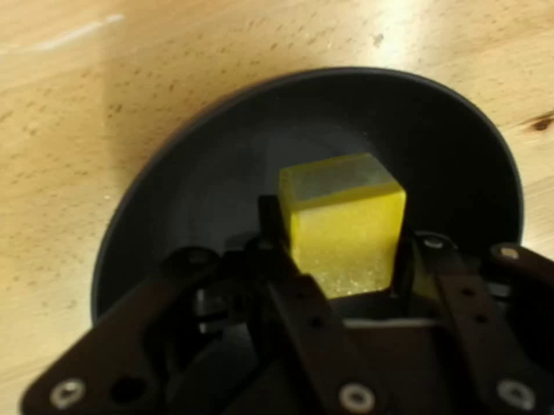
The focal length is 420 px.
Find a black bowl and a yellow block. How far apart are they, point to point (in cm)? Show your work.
Black bowl: pixel (318, 114), depth ≈ 18.9 cm
Yellow block: pixel (341, 194), depth ≈ 13.1 cm
Offset in the image plane ≈ 3.8 cm
Depth offset = 18.9 - 13.1 = 5.8 cm
Total distance = sqrt(offset in the image plane^2 + depth offset^2) = sqrt(3.8^2 + 5.8^2) = 6.9 cm
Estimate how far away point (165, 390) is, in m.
0.088
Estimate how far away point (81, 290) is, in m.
0.211
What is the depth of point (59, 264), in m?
0.202
